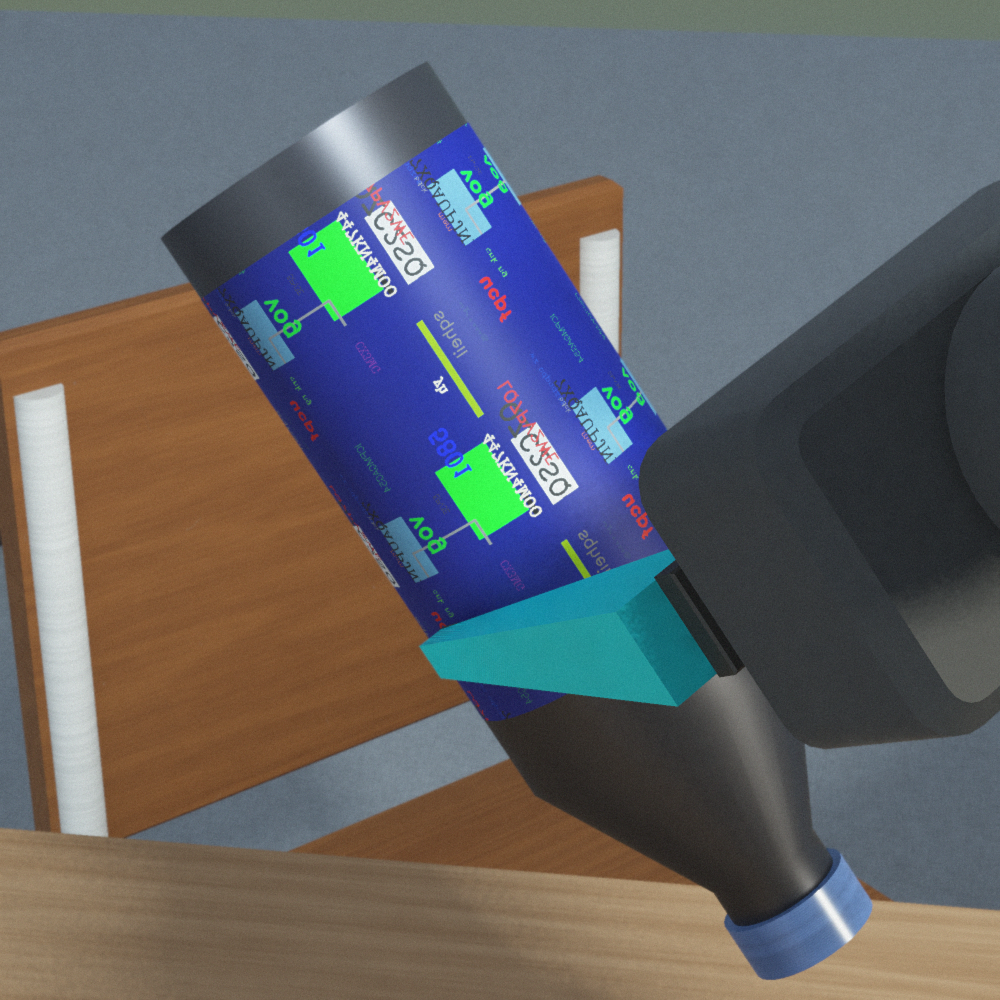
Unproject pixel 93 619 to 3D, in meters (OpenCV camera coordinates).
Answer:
(-0.226, 0.066, 1.349)

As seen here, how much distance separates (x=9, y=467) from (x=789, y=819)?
0.836 meters

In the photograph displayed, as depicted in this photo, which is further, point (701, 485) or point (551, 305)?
point (551, 305)

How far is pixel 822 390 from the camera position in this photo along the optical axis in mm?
351

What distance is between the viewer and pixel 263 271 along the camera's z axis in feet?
1.578

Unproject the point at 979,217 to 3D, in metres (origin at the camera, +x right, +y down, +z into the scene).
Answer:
(0.077, -0.045, 0.388)

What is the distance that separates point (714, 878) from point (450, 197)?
6.12 inches

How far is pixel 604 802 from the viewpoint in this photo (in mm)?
503

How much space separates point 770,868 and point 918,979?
14.7 cm

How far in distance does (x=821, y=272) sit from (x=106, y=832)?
2474 millimetres

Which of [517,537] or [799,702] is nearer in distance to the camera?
[799,702]

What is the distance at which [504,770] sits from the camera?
5.259 feet

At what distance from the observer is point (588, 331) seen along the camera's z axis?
1.640 ft

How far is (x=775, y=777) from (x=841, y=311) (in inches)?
5.94

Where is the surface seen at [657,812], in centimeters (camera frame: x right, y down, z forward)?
(3.3, 6.5, 50.3)

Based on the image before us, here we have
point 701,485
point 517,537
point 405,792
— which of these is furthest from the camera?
point 405,792

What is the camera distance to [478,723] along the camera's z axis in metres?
2.535

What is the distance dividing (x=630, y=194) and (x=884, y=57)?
96.3cm

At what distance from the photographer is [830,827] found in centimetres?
235.4

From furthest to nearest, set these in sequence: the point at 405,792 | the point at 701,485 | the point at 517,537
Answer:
the point at 405,792 → the point at 517,537 → the point at 701,485

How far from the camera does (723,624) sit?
38.0cm

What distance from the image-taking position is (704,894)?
0.680 m
